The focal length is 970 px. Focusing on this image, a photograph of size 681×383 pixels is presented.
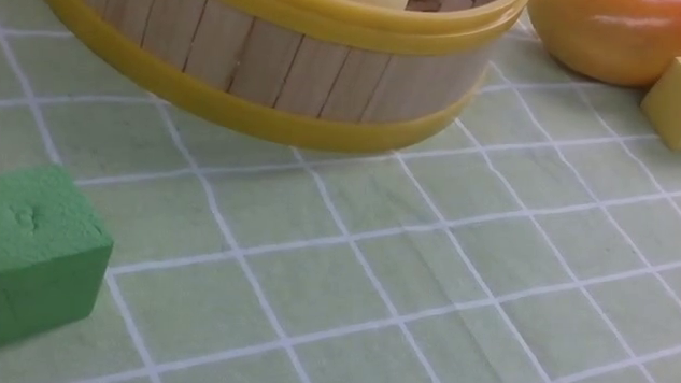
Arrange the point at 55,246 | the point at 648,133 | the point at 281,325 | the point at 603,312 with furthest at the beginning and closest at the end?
the point at 648,133 > the point at 603,312 > the point at 281,325 > the point at 55,246

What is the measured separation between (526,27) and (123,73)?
0.275 m

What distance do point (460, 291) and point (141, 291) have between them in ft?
0.440

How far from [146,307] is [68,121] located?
91 millimetres

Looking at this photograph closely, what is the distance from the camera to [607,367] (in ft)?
1.281

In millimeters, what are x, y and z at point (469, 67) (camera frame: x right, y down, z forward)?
(55, -53, 419)

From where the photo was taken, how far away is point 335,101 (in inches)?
15.29

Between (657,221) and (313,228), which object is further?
(657,221)

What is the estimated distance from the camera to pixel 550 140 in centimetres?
51.2

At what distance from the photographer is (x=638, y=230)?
1.582 feet

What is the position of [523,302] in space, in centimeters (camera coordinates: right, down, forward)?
(7.6, 4.6, 40.1)

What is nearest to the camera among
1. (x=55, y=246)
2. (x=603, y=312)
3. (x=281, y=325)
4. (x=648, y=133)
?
(x=55, y=246)

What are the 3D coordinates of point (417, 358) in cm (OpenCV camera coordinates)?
(2.8, 6.1, 35.1)

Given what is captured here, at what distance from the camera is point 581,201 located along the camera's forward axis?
48.0 cm

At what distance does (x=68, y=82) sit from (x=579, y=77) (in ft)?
1.031

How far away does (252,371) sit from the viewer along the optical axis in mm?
315

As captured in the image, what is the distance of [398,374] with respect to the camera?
1.118ft

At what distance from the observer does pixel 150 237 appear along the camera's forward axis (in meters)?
0.342

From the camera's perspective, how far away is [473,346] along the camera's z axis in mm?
368

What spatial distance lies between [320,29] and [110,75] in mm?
94

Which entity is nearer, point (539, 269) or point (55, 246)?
point (55, 246)

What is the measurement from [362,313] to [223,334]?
59mm

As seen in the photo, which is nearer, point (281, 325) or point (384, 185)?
point (281, 325)
